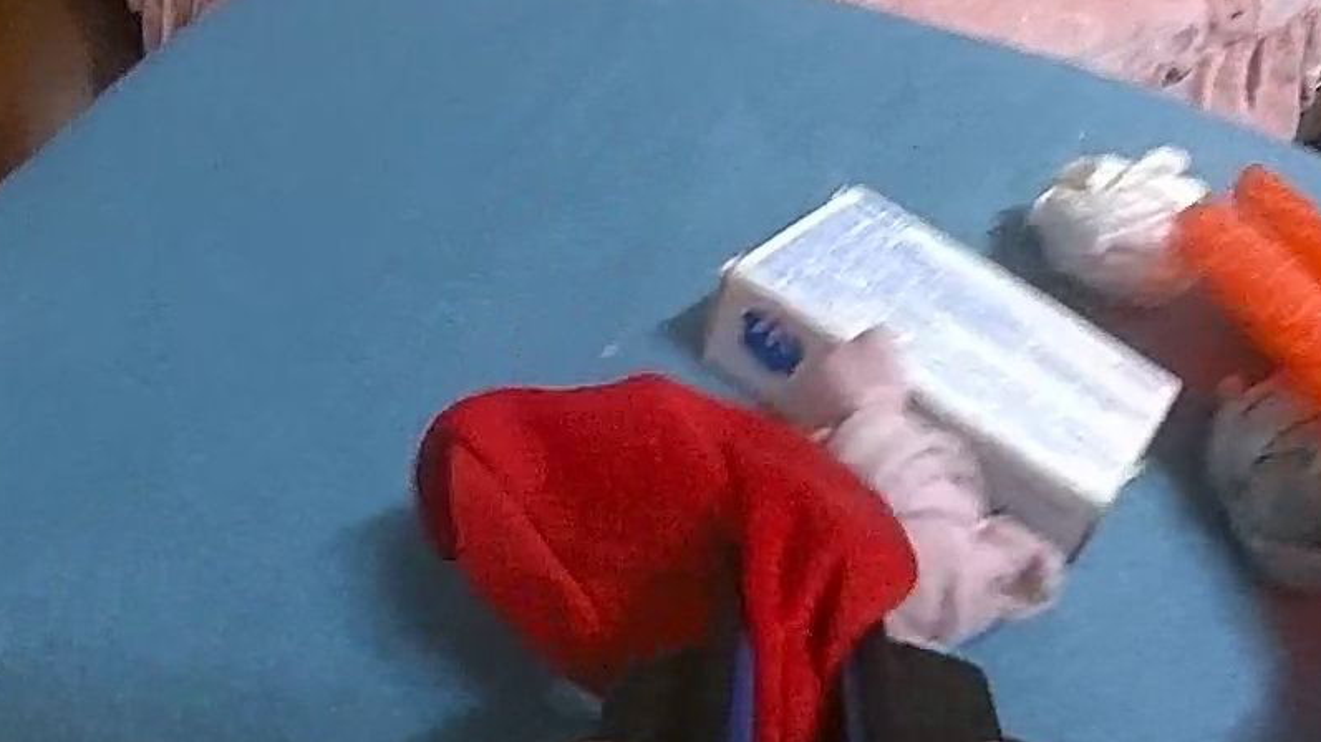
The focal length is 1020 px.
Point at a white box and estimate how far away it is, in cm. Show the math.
Pixel: (1050, 399)
Opposite edges: (741, 256), (1143, 461)
Span in the image = sqrt((1143 - 741)**2 + (461 - 256)**2) = 451 px
Actual span ~ 10.5 cm
Depth = focal length * actual span / span in the image = 1020 * 10.5 / 451 = 23.7 cm
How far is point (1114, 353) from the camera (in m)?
0.246
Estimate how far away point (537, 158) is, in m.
0.312
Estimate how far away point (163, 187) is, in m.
0.265
